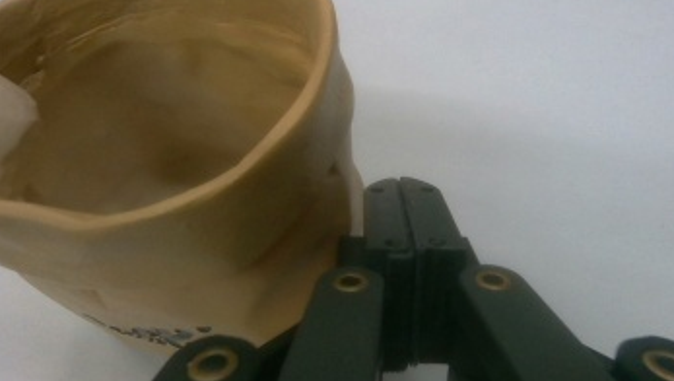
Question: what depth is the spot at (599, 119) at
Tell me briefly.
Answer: Relative to the camera, the spot at (599, 119) sits at a depth of 5.8 inches.

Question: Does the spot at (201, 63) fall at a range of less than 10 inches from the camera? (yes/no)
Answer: yes

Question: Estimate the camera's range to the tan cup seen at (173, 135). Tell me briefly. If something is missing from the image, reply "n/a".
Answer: The camera sees the tan cup seen at (173, 135) at a depth of 5.1 inches.

